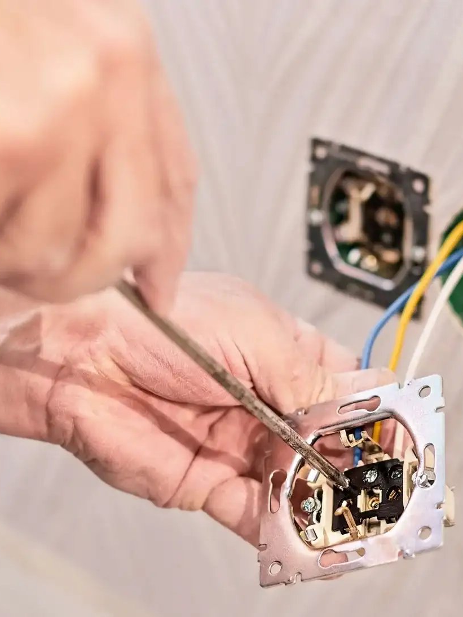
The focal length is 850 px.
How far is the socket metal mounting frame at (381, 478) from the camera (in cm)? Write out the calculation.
Edge pixels: (438, 375), (262, 586)
Physical span ~ 15.6 cm
Span in the image = sqrt((438 - 262)**2 + (586 - 375)**2) = 275 px
Distance = focal length * physical span / span in the image = 850 * 15.6 / 275 = 48.2 cm
